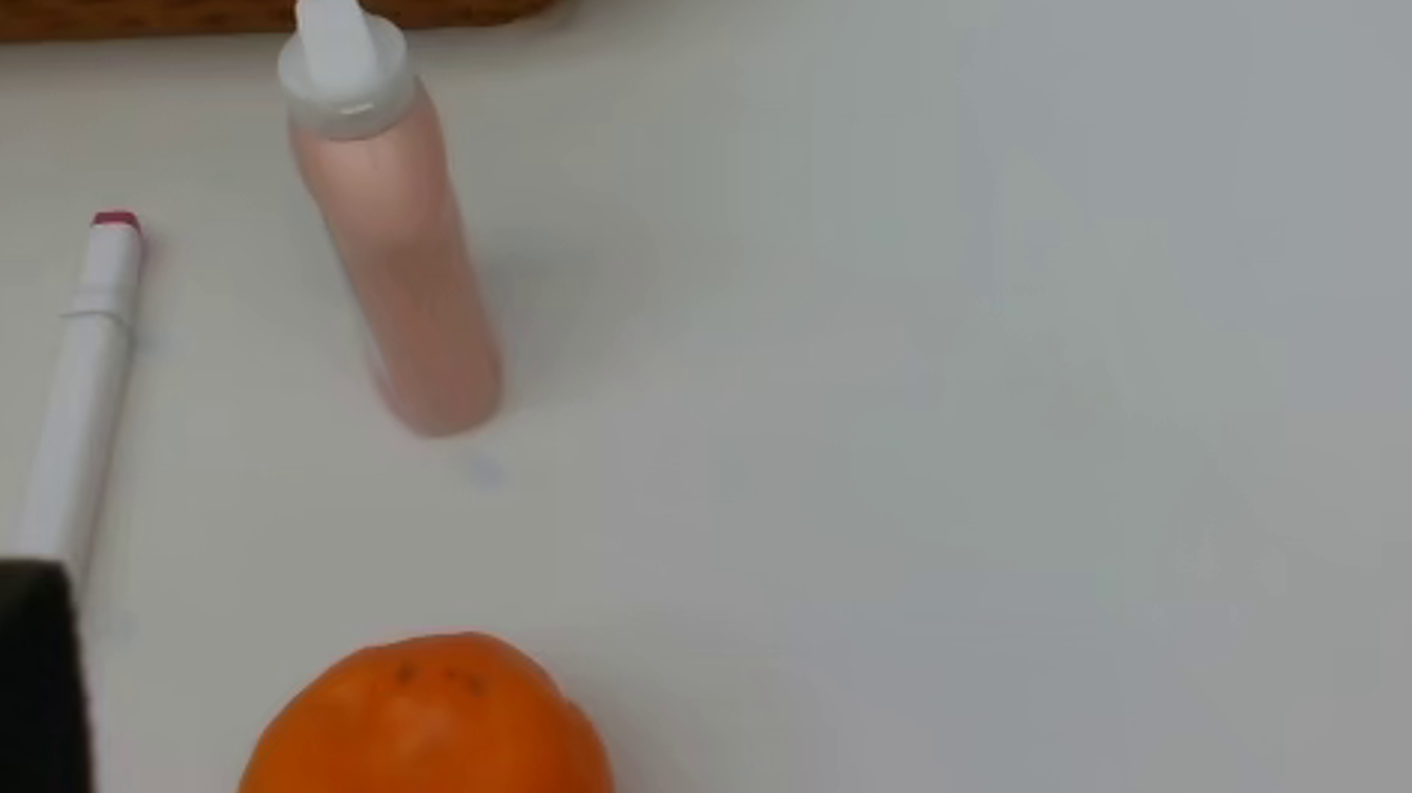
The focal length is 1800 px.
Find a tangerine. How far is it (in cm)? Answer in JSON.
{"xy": [429, 770], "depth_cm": 33.8}
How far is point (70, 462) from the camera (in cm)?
43.9
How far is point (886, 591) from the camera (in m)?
0.414
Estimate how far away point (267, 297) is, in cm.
48.4
